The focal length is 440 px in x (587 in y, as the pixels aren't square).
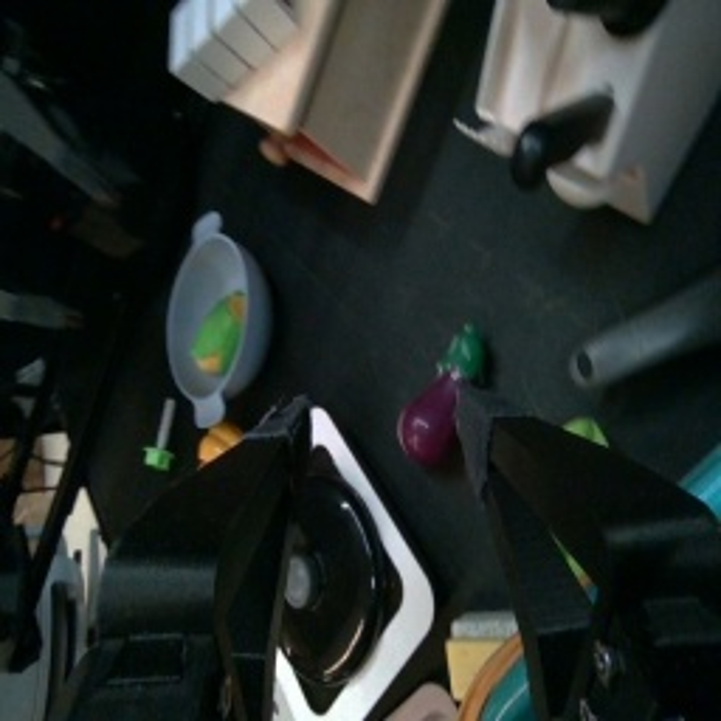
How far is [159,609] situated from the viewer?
70 millimetres

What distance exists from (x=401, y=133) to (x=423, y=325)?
0.14 metres

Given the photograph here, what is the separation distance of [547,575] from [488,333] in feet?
0.75

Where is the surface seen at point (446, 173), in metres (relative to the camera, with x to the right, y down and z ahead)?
(0.070, -0.116, 0.368)

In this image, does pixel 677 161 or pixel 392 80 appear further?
pixel 392 80

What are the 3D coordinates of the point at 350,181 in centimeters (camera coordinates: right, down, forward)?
(-1.1, -12.3, 41.2)

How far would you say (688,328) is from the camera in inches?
9.11

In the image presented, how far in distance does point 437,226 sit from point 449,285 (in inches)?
1.64

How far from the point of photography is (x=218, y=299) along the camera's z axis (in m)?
0.50

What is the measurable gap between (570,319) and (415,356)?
4.65 inches

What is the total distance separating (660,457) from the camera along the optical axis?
25.2 centimetres

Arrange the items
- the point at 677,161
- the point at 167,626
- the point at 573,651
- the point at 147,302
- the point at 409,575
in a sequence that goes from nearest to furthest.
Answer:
1. the point at 167,626
2. the point at 573,651
3. the point at 677,161
4. the point at 409,575
5. the point at 147,302

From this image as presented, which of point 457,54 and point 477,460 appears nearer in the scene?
point 477,460

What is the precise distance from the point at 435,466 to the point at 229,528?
9.76 inches

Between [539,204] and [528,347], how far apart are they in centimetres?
8.0

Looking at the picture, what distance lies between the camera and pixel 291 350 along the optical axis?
448mm

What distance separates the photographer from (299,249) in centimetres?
46.2

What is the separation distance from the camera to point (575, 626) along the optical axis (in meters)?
0.10

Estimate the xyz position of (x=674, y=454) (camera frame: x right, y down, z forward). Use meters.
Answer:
(0.177, 0.041, 0.248)

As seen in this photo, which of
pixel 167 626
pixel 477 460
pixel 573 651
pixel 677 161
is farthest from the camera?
pixel 677 161

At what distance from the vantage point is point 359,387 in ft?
1.28

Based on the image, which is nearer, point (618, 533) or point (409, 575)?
point (618, 533)

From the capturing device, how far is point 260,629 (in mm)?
103
